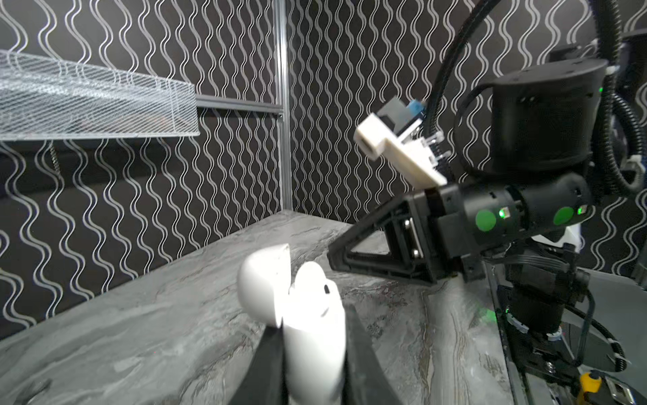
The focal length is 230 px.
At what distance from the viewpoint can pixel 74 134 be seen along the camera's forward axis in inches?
13.95

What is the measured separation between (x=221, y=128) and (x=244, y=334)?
1.893 feet

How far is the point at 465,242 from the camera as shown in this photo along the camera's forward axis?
0.156 metres

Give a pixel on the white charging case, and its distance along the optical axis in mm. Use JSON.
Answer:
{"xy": [307, 316], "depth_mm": 71}

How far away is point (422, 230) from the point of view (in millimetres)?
168

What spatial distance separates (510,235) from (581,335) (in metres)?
0.393

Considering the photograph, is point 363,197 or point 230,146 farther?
point 363,197

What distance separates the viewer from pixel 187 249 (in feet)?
2.211

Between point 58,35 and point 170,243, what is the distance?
0.468m

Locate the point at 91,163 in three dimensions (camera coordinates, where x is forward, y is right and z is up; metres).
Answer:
(0.482, -0.483, 0.051)

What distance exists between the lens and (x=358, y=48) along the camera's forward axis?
0.742 metres

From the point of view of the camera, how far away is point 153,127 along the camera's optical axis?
450 mm

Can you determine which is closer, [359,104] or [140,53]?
[140,53]

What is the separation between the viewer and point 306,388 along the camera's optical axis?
6.5 cm

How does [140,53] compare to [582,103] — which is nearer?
[582,103]

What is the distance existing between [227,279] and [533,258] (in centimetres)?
57.3

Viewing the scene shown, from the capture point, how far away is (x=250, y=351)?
0.354 m

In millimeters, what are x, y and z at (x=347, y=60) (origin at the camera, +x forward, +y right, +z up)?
(769, 101, 409)
